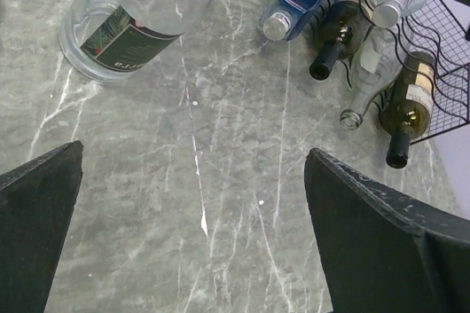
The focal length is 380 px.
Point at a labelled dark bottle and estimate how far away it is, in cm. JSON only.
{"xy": [343, 29], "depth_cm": 59.5}
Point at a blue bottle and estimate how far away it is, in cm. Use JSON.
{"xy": [283, 20], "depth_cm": 51.4}
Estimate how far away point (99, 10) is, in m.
0.31
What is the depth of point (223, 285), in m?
0.39
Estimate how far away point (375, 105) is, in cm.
69.7
